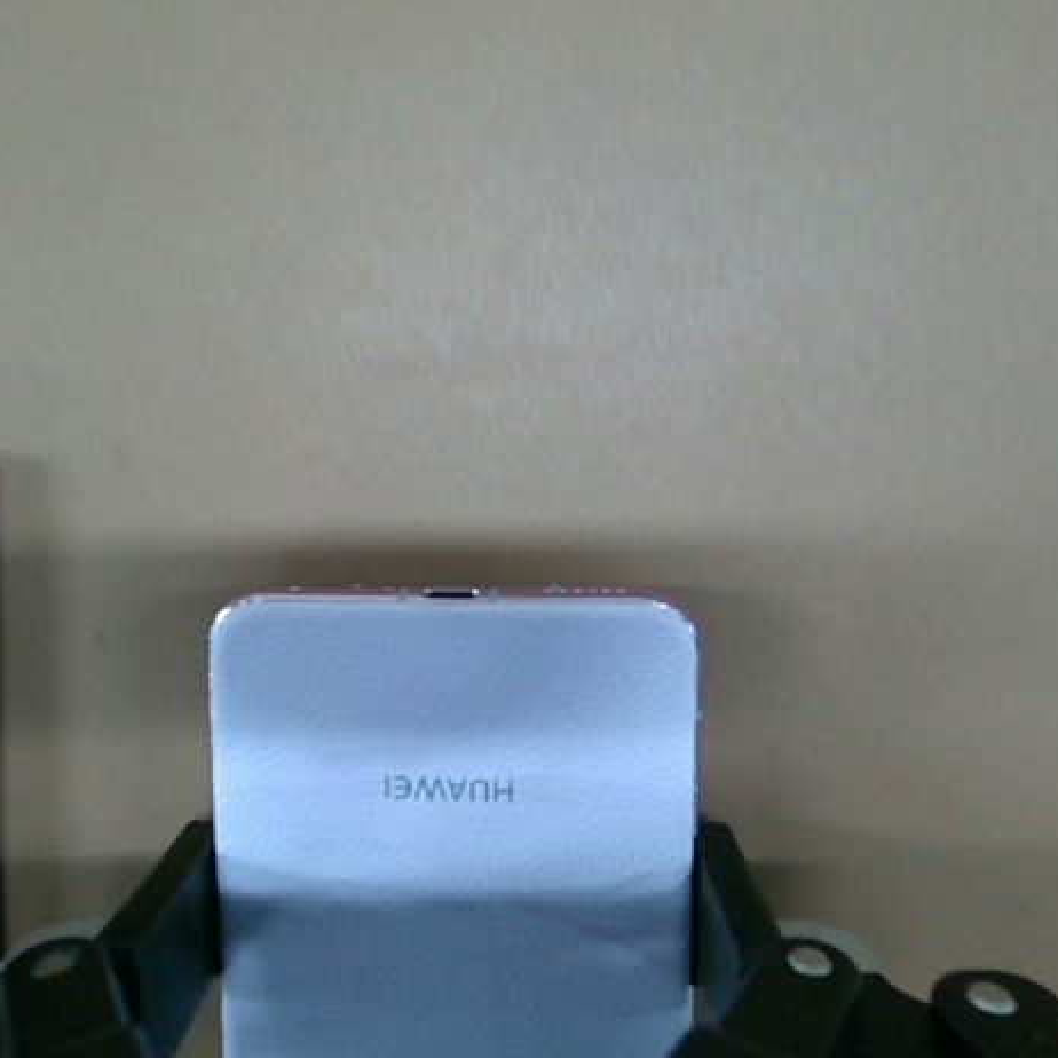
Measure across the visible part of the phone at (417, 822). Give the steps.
Physical size ≈ 7.2 cm
Edges: (216, 822), (695, 822)
Apparent size = 695 − 216 = 479 px
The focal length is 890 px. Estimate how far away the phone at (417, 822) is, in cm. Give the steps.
Distance = focal length × physical size / apparent size = 890 × 7.2 / 479 = 13.4 cm
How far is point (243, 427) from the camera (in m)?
0.148
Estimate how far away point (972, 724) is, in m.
0.151
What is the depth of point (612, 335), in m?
0.146
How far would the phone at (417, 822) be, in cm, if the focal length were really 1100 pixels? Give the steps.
Distance = focal length × physical size / apparent size = 1100 × 7.2 / 479 = 16.5 cm
